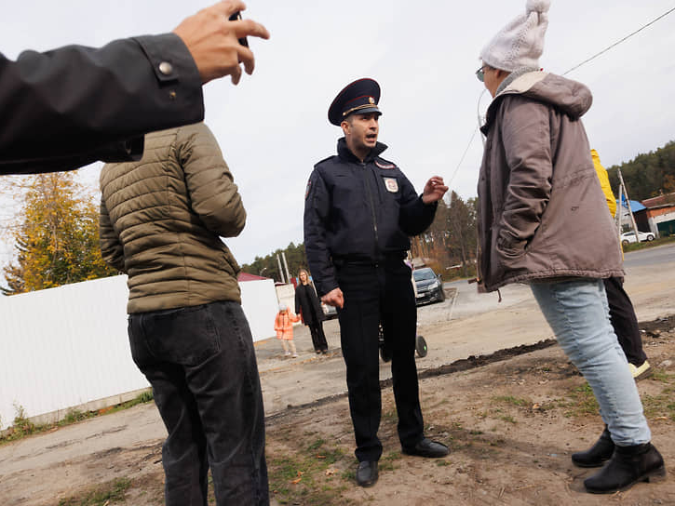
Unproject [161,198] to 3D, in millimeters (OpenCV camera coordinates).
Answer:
(-770, -238, 2029)

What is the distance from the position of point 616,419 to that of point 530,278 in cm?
71

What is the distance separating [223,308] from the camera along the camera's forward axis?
2.04m

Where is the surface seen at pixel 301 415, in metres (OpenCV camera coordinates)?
(-0.36, 1.62, 4.69)

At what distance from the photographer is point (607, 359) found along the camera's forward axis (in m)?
2.13

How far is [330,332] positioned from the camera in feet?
51.9

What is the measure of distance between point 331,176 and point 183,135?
53.4 inches

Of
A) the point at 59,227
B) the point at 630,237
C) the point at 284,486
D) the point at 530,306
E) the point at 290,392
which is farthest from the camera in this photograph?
the point at 630,237

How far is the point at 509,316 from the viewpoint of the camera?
10397mm

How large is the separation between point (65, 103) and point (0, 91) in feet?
0.32

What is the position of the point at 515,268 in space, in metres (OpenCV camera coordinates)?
(0.83, 0.07, 2.24)

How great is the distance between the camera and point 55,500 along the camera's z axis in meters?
3.44

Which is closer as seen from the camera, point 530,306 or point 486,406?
point 486,406

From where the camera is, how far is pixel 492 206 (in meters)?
2.46

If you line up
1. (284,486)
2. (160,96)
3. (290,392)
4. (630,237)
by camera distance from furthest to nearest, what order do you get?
(630,237), (290,392), (284,486), (160,96)

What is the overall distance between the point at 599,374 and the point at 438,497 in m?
0.98

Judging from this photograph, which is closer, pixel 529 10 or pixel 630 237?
pixel 529 10

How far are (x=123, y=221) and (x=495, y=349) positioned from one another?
18.9 ft

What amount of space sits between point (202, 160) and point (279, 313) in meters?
9.51

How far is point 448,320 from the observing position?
1241 centimetres

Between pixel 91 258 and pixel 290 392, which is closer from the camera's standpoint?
pixel 290 392

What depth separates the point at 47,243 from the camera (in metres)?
13.8

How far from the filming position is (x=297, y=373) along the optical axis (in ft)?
27.1
